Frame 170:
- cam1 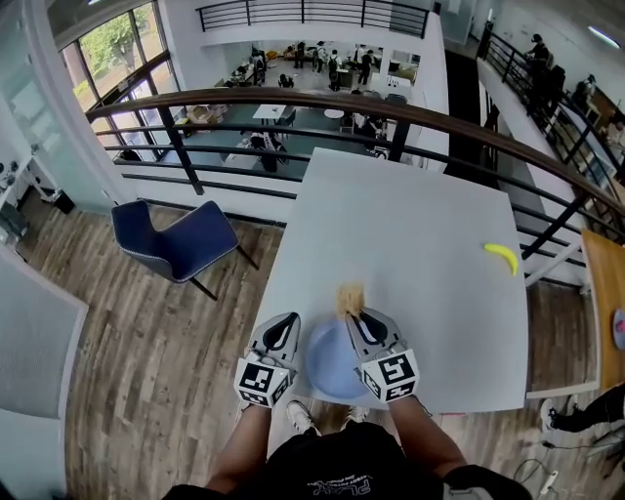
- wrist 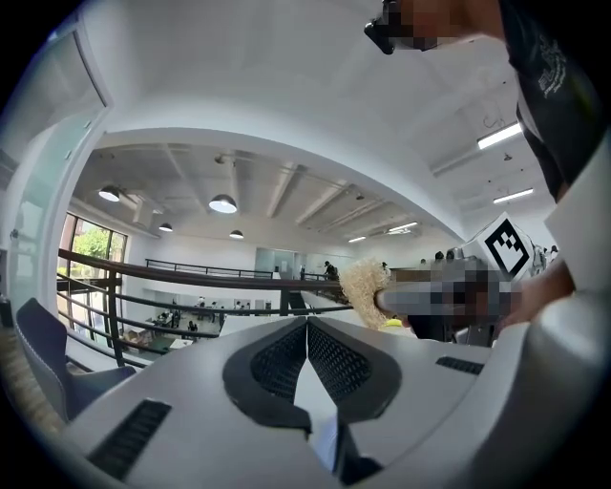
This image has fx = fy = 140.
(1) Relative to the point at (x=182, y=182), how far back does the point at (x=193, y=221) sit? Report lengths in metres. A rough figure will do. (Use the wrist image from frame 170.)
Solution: 1.9
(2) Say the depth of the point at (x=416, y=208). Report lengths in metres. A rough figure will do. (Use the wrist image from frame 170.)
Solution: 2.1
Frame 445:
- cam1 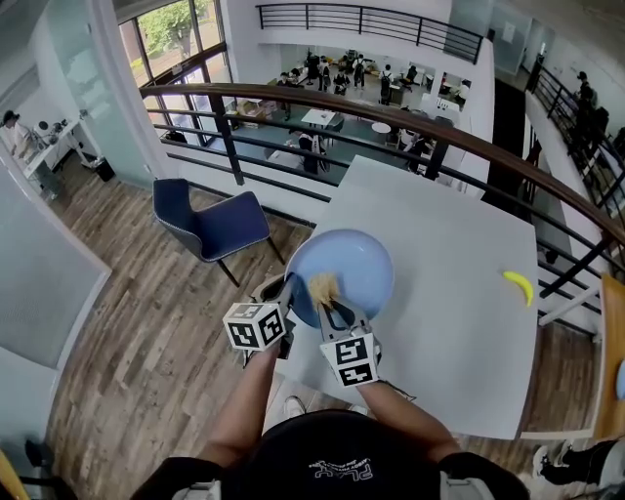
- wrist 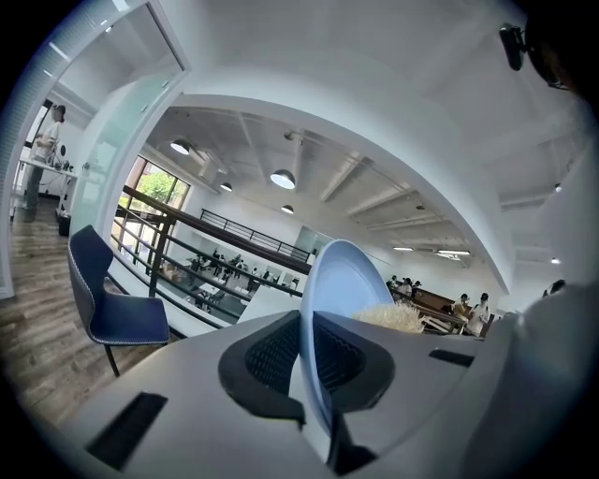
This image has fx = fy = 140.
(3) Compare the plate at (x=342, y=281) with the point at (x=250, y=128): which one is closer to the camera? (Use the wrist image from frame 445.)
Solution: plate at (x=342, y=281)
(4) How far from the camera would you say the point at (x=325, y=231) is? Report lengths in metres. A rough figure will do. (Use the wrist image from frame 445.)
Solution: 6.9
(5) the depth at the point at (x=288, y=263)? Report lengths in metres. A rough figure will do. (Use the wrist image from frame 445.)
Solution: 1.0
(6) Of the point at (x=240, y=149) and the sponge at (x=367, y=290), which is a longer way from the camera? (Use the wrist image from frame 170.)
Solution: point at (x=240, y=149)
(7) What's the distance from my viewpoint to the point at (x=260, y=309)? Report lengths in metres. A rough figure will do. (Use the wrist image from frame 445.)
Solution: 0.6
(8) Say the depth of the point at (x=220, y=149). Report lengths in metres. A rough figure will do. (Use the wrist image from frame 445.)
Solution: 4.5
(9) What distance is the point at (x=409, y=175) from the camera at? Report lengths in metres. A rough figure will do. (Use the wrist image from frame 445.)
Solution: 1.2
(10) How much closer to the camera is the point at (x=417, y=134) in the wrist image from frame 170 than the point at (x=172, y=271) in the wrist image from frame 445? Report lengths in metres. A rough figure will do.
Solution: 3.3
